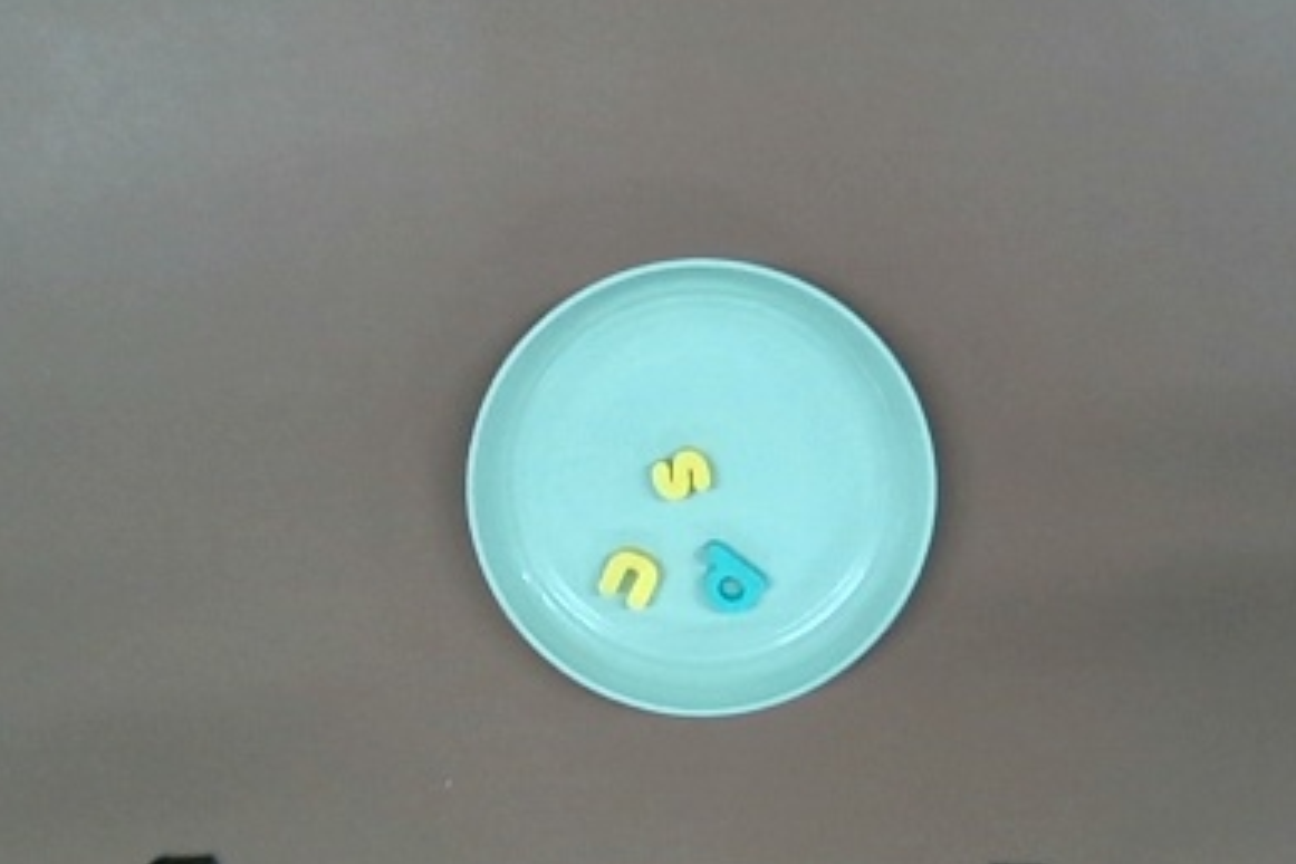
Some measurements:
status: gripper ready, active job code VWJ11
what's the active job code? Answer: VWJ11
Is the green plate at (544, 520) small enough across to fit a 50 centimetres opening? (yes/no) Answer: yes
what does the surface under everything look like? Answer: it's a plain, smooth grayish-brown surface.
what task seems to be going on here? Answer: it looks like small toy letters are being put on or picked off a plate.
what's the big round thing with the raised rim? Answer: it's a light teal plate.
